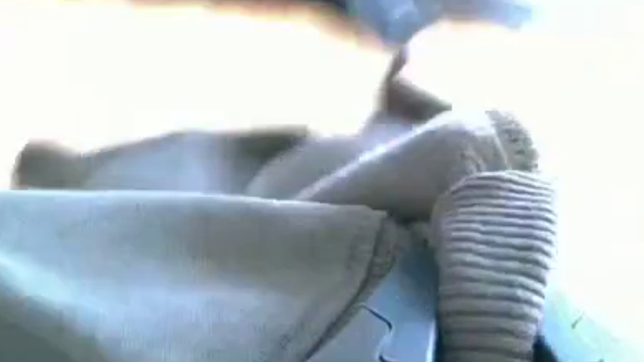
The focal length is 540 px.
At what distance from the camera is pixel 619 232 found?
0.39 meters

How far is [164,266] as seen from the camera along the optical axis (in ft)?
0.41

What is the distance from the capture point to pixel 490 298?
7.3 centimetres

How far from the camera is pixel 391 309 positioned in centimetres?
7.4

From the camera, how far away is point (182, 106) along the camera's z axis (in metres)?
0.40

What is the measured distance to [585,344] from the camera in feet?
0.20

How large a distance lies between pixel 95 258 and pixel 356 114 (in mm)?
312

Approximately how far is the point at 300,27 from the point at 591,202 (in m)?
0.29

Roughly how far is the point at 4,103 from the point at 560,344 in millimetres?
402

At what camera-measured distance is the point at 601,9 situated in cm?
57.4

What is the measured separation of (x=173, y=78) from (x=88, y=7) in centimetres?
9.8

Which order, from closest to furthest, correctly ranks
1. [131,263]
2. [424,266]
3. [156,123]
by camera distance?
[424,266], [131,263], [156,123]

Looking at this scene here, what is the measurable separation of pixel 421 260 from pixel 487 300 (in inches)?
0.80

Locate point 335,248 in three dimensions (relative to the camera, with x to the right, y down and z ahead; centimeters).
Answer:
(0.3, 1.4, 11.3)

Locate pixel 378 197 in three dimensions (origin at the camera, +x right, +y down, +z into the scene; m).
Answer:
(0.012, 0.003, 0.109)

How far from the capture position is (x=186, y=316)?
0.385ft

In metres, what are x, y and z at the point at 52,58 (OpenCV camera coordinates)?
(-0.188, -0.087, 0.412)

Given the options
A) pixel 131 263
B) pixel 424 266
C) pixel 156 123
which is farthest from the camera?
pixel 156 123

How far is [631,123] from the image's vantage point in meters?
0.47

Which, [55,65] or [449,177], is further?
[55,65]

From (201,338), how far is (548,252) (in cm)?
7.2

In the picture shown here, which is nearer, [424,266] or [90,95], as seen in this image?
[424,266]

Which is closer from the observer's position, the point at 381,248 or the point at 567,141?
the point at 381,248
